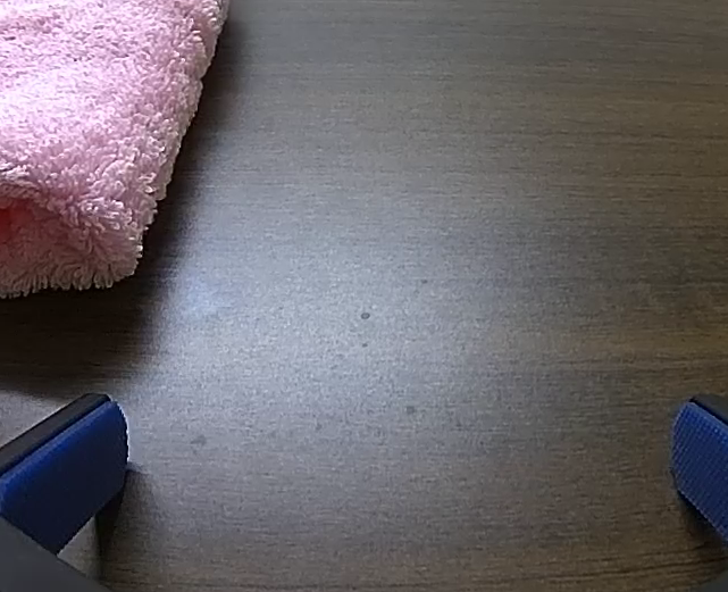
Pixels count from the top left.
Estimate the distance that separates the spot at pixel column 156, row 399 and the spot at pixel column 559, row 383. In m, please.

0.079 meters

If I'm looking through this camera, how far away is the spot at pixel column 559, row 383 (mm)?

163 millimeters

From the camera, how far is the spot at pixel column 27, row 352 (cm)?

17.3 centimeters

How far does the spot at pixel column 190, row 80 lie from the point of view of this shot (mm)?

218 millimeters

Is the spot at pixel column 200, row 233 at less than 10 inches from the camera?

yep

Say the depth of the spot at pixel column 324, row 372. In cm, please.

16.8 centimeters

